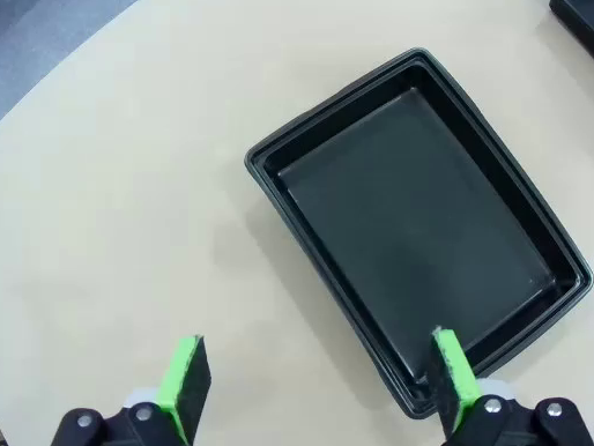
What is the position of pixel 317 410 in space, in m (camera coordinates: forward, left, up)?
(0.249, -0.012, -0.121)

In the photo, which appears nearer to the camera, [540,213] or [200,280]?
[540,213]

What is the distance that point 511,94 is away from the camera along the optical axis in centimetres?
25.9

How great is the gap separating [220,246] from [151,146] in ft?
0.315

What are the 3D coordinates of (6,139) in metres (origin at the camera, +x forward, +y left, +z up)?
(0.331, 0.285, 0.079)

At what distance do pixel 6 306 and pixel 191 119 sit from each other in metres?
0.236

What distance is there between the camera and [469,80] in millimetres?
266

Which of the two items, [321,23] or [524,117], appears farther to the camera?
[321,23]

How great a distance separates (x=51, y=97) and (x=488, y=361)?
40.6cm

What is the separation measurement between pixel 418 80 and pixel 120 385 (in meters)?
0.303

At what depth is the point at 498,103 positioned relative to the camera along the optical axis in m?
0.260

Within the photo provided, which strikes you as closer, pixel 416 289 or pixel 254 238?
pixel 416 289

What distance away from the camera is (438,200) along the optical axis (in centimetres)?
25.6

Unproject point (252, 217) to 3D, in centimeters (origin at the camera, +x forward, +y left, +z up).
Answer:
(27.6, 3.0, 0.3)

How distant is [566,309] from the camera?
0.669 feet

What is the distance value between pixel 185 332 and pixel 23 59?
1803 mm

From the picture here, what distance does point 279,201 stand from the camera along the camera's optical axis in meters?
0.243

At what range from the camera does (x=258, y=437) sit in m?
0.252

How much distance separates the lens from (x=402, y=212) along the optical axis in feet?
0.850

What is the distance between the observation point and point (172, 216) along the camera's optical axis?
0.286 metres

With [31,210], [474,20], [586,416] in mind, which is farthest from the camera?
[31,210]

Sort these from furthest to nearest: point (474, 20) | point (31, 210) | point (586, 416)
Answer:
point (31, 210)
point (474, 20)
point (586, 416)

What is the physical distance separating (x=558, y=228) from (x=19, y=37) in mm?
2097
